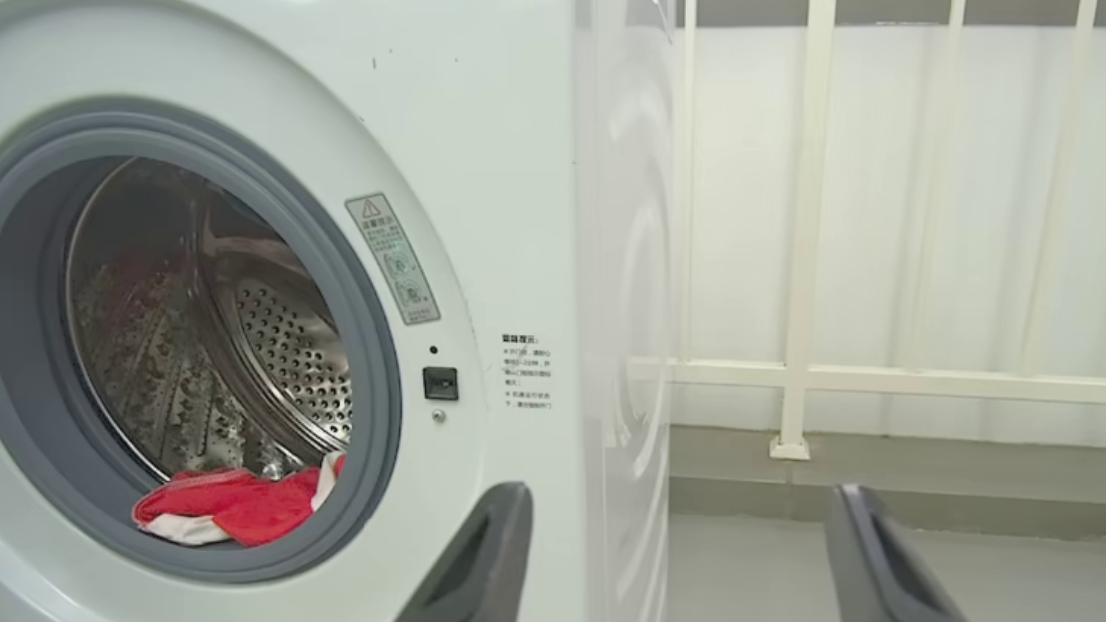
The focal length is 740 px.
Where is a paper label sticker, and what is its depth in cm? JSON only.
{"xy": [369, 208], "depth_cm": 43.1}
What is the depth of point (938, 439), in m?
1.324
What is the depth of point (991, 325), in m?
1.220
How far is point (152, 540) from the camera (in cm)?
53.6
